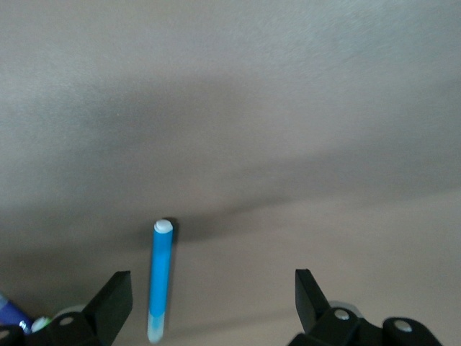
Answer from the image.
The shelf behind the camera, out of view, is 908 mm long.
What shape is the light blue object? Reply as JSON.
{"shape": "long thin cylinder"}
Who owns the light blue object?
Can't tell from the photo.
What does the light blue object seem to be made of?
It seems to be made of plastic.
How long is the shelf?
908 mm
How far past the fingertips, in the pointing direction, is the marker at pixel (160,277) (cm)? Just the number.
7.4
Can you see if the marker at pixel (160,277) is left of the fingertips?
Yes.
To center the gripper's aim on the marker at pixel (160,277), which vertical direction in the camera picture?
down
